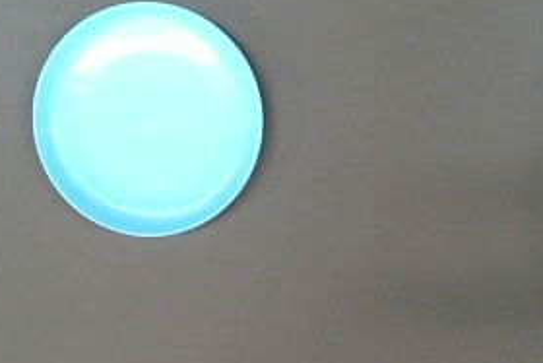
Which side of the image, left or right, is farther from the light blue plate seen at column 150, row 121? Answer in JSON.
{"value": "right"}
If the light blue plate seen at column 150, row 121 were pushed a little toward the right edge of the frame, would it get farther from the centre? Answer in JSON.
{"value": "no"}
